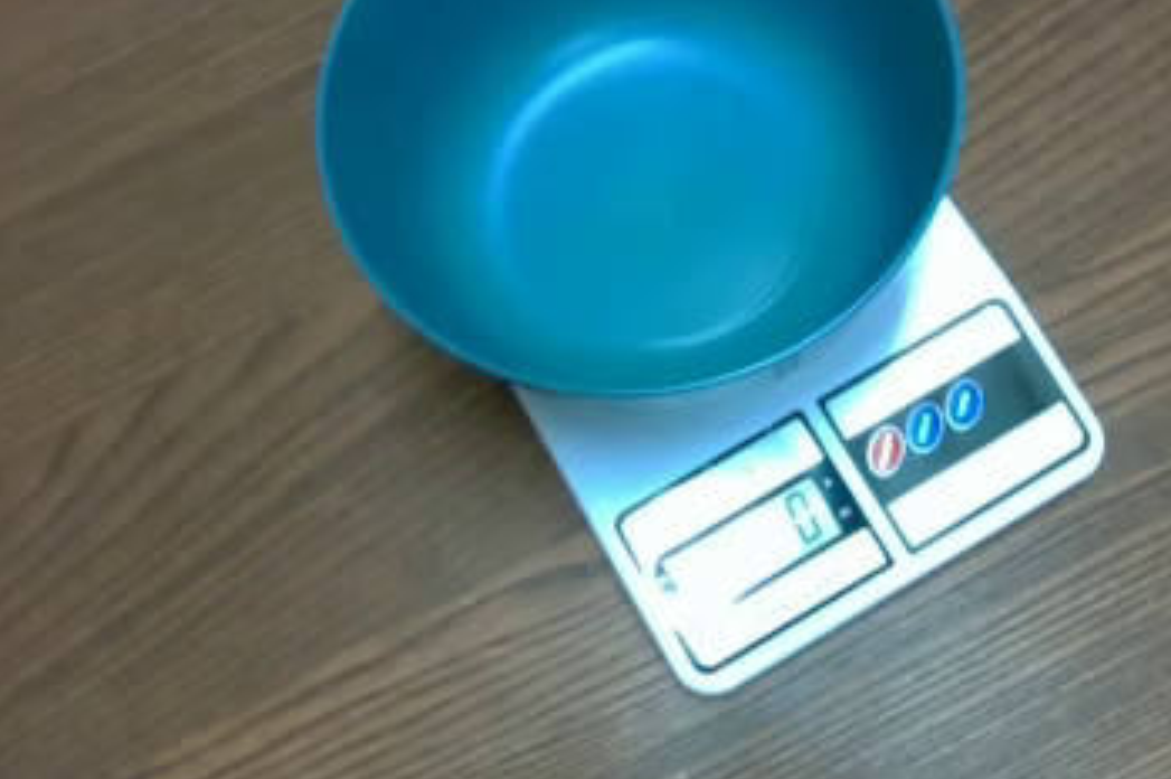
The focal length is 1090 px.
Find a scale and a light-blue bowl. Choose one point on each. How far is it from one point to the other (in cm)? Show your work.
Scale: at (780, 488), depth ≈ 33.6 cm
Light-blue bowl: at (639, 112), depth ≈ 34.7 cm
Offset across the image ≈ 12.8 cm
Depth offset = 34.7 − 33.6 = 1.1 cm
Distance = √(offset across the image² + depth offset²) = √(12.8² + 1.1²) = 12.8 cm
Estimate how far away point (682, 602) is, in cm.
33.2
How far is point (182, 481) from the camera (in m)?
0.369
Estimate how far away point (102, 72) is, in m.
0.412
